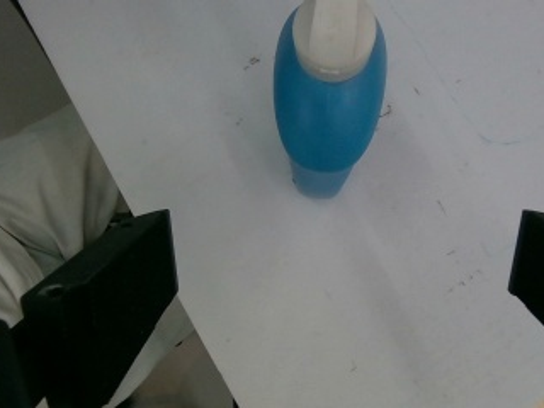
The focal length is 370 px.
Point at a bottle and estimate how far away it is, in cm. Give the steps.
Pixel: (328, 96)
Edge pixels: (274, 99), (383, 99)
Span in pixels = 383 - 274 = 109 px
Real span ≈ 5.0 cm
Depth = focal length × real span / span in pixels = 370 × 5.0 / 109 = 17.0 cm
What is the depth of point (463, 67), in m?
0.335
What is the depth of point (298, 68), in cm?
15.5
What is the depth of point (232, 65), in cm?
33.8
